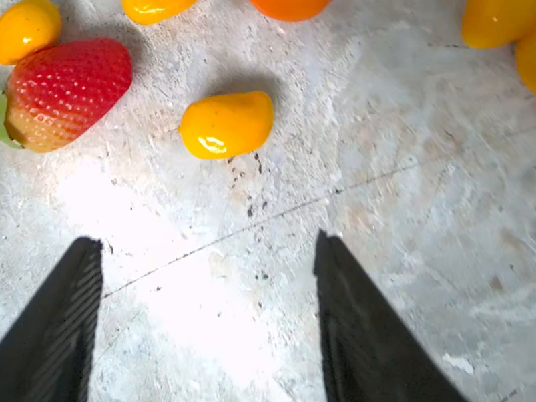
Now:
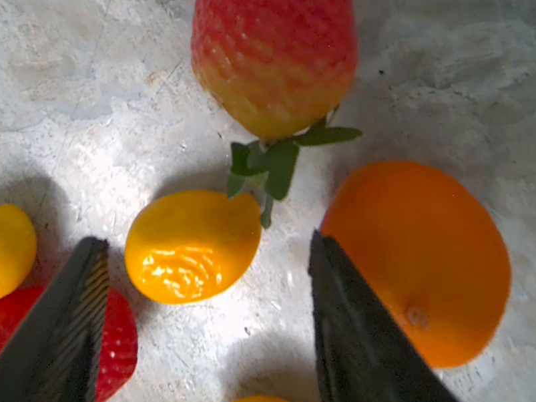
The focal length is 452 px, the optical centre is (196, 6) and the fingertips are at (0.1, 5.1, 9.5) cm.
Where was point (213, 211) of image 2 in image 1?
out of view
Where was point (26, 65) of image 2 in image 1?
out of view
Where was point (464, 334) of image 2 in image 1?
out of view
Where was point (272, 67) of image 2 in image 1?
out of view
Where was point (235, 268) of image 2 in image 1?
out of view
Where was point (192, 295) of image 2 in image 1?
[165, 10]
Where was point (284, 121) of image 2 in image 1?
out of view
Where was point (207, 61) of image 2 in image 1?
out of view
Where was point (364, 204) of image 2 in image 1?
out of view
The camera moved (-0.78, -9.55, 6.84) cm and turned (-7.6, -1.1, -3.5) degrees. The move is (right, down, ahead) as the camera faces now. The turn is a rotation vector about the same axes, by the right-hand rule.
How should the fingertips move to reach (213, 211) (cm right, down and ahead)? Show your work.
Match in image 1: out of view, so can't triangulate
Depth by eye ~ 12.1 cm
Right of the camera ~ 0.5 cm
Down from the camera ~ 5.1 cm
From the fingertips = (right, down, depth) - fingertips = (0.5, 5.1, 12.1) - (0.1, 5.1, 9.5) = (0.4, 0.0, 2.6) cm
Between the fingers? no
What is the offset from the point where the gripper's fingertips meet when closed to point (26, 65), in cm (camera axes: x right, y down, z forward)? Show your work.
Match in image 1: out of view, so can't triangulate
Depth by eye ~ 14.7 cm
Right of the camera = (x - centre x) * depth / focal length = (26 - 196) * 14.7 / 452 = -5.5 cm
Down from the camera = (y - centre y) * depth / focal length = (65 - 6) * 14.7 / 452 = 1.9 cm
From the fingertips = (right, down, depth) - fingertips = (-5.5, 1.9, 14.7) - (0.1, 5.1, 9.5) = (-5.6, -3.2, 5.2) cm
Between the fingers? no
